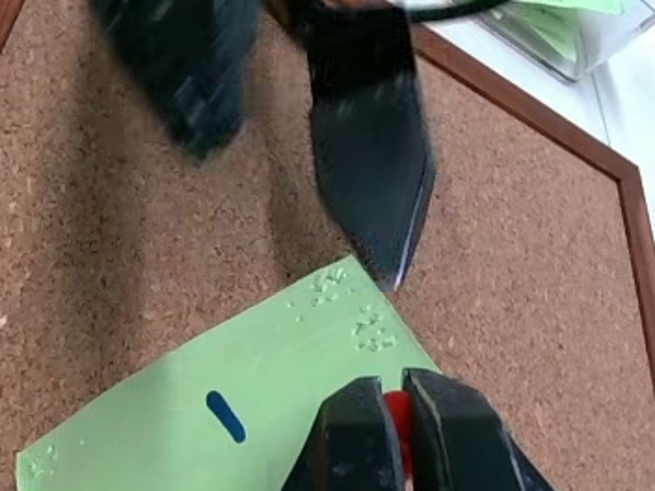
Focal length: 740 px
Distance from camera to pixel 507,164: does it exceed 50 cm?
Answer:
no
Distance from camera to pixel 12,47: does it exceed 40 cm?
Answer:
no
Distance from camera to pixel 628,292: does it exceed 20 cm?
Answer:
yes
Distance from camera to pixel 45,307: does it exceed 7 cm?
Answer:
yes
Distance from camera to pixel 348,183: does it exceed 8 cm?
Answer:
yes
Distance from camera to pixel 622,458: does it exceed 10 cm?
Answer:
yes
